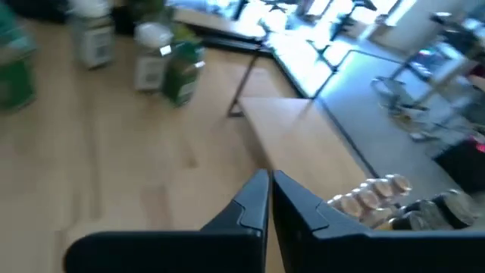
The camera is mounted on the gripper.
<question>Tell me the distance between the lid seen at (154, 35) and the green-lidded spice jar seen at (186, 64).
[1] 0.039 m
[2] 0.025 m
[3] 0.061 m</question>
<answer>3</answer>
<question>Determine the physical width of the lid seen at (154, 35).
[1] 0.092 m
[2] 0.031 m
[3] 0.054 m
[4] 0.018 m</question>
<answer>3</answer>
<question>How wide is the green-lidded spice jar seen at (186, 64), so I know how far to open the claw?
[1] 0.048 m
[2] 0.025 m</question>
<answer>1</answer>
